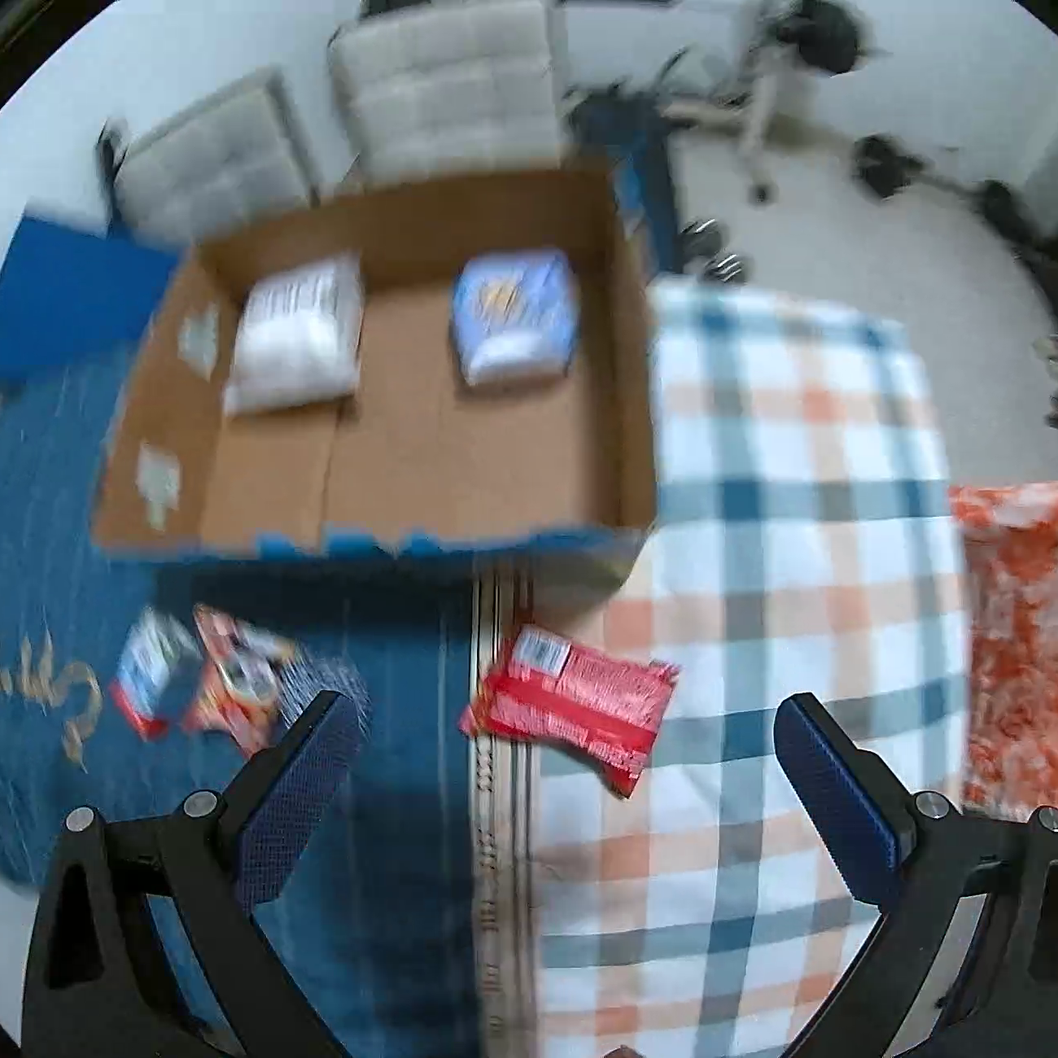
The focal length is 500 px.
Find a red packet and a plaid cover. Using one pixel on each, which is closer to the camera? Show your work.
Red packet: pixel (572, 705), depth ≈ 28.0 cm
Plaid cover: pixel (797, 506), depth ≈ 31.8 cm
Comparison: 28.0 < 31.8
Closer: red packet
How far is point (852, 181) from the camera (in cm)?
139.4
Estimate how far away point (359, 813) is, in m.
0.285
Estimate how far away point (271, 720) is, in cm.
28.3
